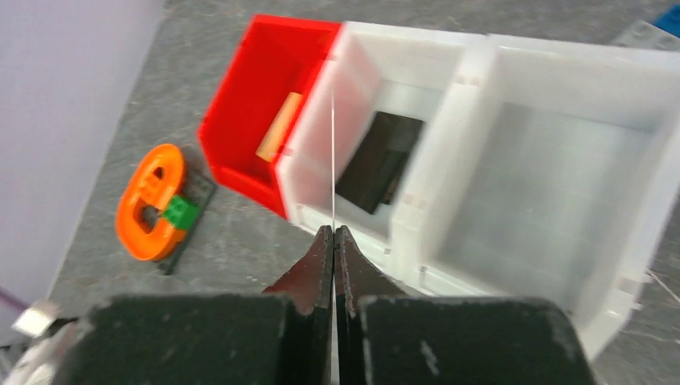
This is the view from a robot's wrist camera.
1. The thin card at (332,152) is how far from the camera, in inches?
Approx. 12.9 in
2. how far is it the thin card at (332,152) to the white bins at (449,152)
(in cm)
Approx. 12.8 cm
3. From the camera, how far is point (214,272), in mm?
Approx. 401 mm
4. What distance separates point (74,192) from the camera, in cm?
Approx. 61.7 cm
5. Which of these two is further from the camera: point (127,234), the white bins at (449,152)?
Point (127,234)
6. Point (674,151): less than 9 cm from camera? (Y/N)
N
